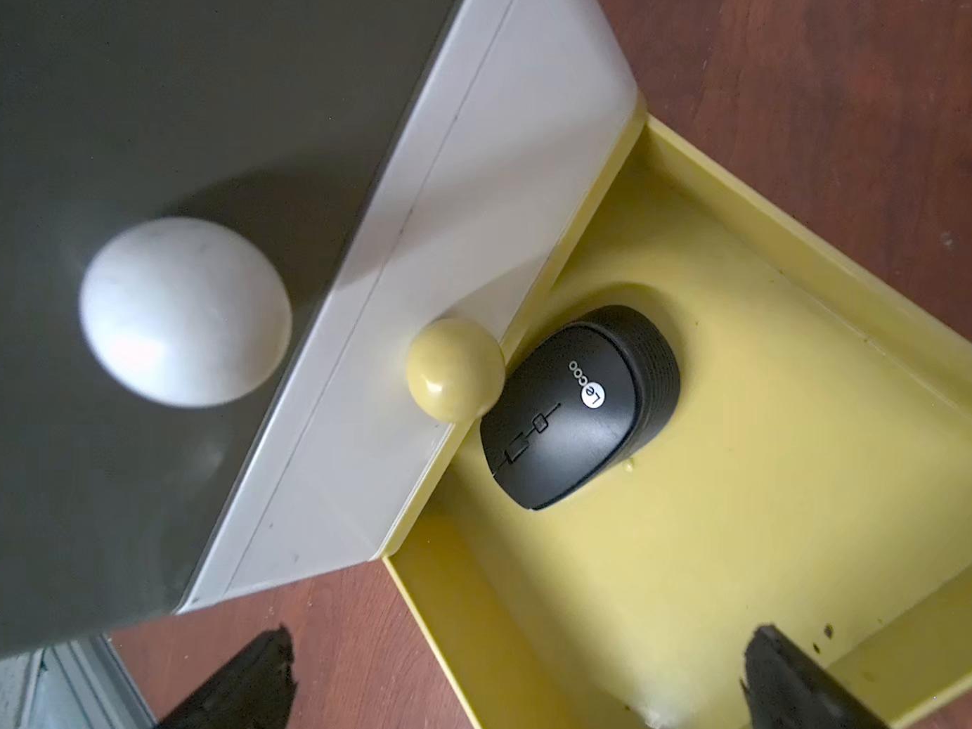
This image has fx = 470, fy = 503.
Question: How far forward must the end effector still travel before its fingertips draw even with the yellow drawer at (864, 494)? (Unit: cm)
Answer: Still 7.4 cm.

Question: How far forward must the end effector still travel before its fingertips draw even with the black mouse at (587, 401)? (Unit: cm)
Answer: Still 10.5 cm.

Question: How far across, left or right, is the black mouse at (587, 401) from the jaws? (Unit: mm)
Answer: Something like 25 mm to the right.

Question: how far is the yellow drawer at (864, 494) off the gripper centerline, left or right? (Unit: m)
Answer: Best guess: 0.121 m to the right.

